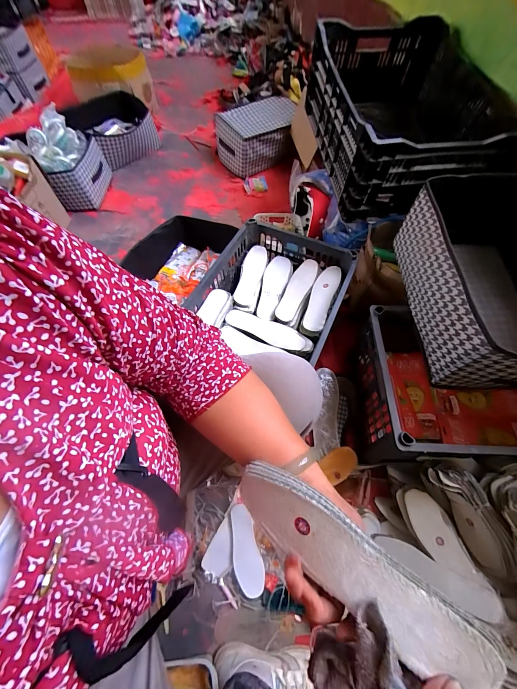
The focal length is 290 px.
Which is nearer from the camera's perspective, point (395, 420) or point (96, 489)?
point (96, 489)

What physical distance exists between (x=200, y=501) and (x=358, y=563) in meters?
0.577

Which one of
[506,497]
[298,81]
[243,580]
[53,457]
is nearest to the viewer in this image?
[53,457]

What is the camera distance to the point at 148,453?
277 mm

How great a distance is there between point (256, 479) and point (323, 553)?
84 millimetres

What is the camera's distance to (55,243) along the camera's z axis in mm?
184

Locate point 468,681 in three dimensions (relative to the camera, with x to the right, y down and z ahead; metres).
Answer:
(0.146, 0.235, 0.199)

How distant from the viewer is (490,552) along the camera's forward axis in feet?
1.875

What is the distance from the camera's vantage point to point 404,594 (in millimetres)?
220

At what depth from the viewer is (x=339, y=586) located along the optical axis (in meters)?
0.241

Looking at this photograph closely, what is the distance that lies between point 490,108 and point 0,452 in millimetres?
1200

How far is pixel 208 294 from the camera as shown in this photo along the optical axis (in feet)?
2.539

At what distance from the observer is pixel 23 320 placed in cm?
17.6

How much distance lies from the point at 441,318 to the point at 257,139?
1.285m

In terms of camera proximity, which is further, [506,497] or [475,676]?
[506,497]

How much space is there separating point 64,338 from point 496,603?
31.98 inches

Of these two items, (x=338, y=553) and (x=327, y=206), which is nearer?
(x=338, y=553)

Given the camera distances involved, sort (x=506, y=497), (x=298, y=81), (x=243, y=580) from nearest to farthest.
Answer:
(x=506, y=497) → (x=243, y=580) → (x=298, y=81)

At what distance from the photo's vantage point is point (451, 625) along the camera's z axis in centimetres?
20.7

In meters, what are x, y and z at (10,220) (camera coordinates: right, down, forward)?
(-0.148, -0.074, 0.170)

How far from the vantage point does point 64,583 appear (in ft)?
0.613

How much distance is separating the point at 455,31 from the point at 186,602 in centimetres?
171.1

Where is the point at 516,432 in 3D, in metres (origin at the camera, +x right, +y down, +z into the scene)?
(0.638, 0.218, 0.706)
